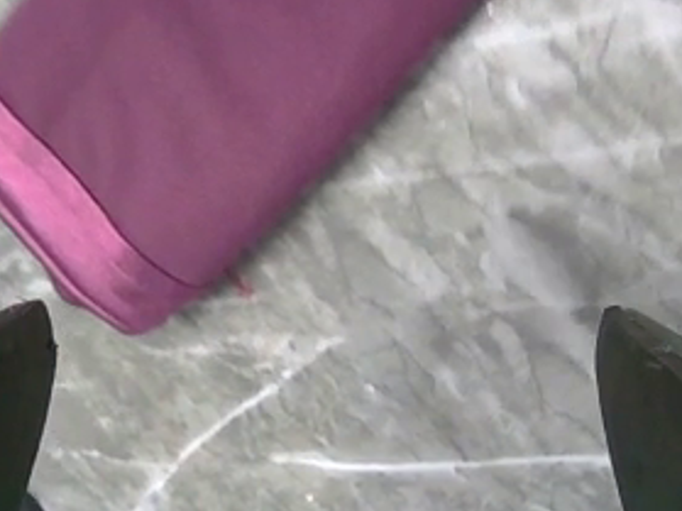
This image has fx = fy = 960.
Q: So how far away from us is the spot at 319,213 in this picture? Use cm. Roughly is fine. Answer in JSON.
A: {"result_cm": 25}
Q: So how far away from us is the spot at 424,50 in this picture? Use cm. Roughly is fine. Answer in JSON.
A: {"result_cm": 21}
Q: So how far away from us is the spot at 646,128 in this picture? Use cm. Roughly is fine. Answer in JSON.
A: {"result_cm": 20}
